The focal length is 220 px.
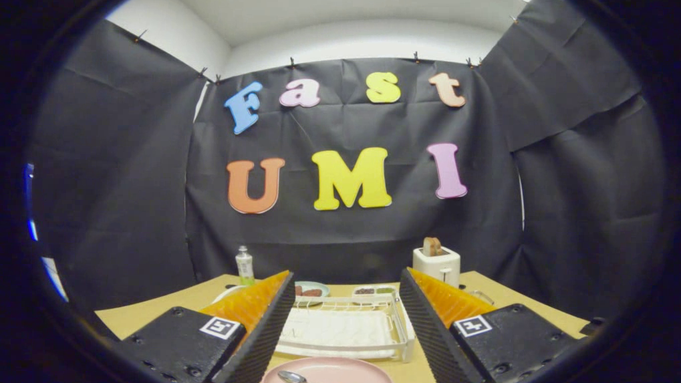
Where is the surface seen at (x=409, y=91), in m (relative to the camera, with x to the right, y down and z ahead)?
(0.376, -0.632, 1.028)

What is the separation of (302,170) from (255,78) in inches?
32.03

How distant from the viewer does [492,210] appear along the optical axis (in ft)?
2.896

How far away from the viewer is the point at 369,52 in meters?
1.134

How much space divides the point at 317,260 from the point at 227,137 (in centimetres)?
88.1

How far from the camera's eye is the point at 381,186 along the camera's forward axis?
3.088ft

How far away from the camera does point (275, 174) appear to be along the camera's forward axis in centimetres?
97.6

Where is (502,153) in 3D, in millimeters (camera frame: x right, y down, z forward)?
(873, -236, 905)

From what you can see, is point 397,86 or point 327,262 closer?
point 327,262

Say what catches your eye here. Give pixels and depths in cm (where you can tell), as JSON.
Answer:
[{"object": "small bottle", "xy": [244, 265], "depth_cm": 64.7}, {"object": "white wire dish rack", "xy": [348, 334]}, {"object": "white toaster", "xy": [437, 264], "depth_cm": 54.7}]

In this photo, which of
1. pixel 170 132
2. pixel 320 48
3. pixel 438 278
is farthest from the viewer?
pixel 320 48

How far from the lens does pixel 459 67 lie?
103.0cm

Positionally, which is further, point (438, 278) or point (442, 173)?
point (442, 173)

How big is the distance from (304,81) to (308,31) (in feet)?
2.648

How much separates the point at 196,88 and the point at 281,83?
0.579 meters

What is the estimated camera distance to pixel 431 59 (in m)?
1.079

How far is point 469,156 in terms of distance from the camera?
936 mm

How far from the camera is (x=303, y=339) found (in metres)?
0.362
